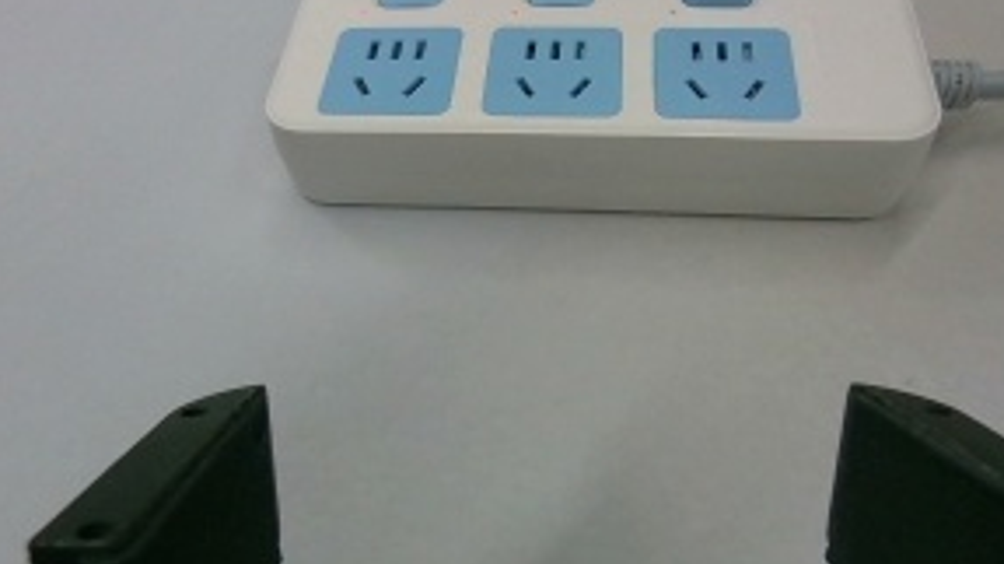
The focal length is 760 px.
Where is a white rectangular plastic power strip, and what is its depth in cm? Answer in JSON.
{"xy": [624, 85], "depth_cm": 19.0}
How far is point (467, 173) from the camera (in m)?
0.197
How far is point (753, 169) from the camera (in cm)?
18.8
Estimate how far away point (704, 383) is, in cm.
17.9
